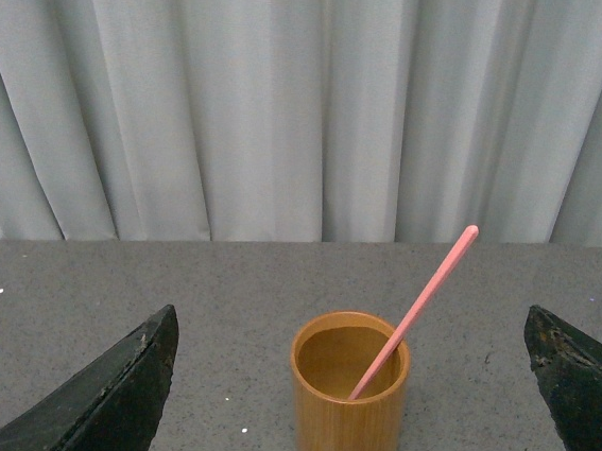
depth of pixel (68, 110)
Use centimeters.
Roughly 53.9 cm.
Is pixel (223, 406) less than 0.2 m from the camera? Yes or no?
no
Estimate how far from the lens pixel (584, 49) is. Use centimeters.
Around 50.6 cm.
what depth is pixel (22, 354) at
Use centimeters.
Estimated at 45.8 cm.
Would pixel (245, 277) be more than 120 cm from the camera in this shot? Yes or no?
no
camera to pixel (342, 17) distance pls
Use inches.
It's 20.2 in away.
